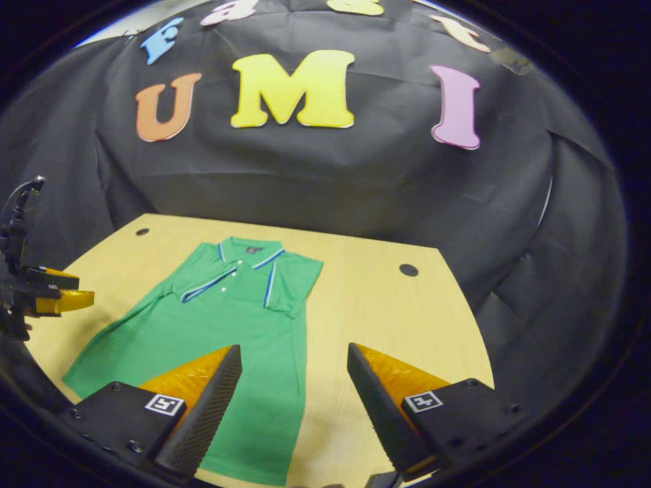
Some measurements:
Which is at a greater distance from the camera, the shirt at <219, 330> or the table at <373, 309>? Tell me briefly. The table lies farther out.
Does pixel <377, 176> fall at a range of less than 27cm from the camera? no
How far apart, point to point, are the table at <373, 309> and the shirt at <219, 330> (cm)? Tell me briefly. That's roughly 28.6cm.
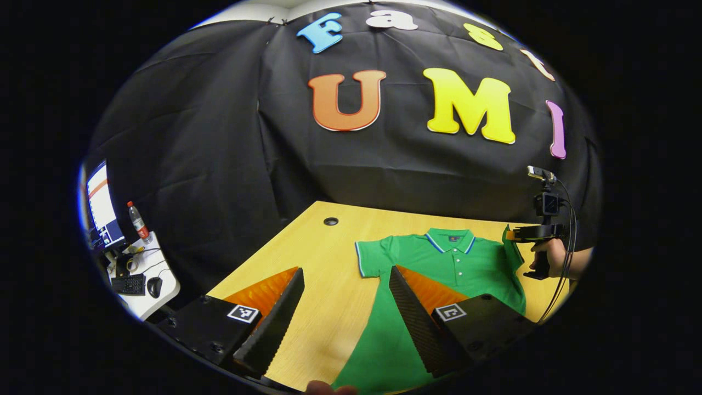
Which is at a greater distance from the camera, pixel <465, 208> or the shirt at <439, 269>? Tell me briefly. Pixel <465, 208> lies farther out.
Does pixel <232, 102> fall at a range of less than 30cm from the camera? no
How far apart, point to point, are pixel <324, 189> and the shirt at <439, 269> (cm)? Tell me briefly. That's roughly 53.4cm.
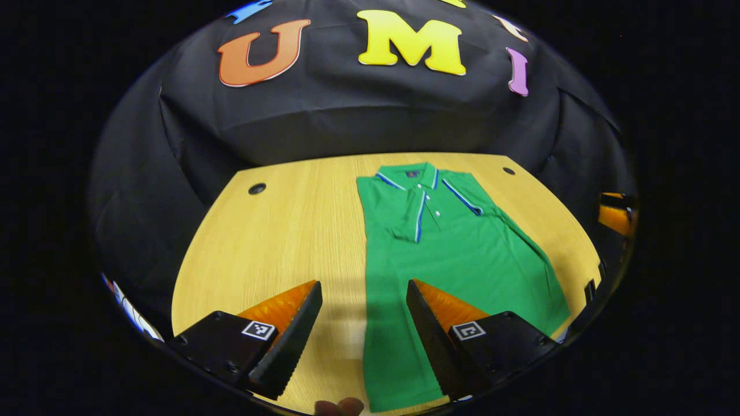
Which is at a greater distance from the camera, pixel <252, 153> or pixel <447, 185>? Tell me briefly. Pixel <252, 153> lies farther out.
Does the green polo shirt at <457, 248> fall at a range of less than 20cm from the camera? no
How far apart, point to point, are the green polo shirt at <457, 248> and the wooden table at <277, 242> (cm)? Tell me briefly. That's roughly 30.2cm.
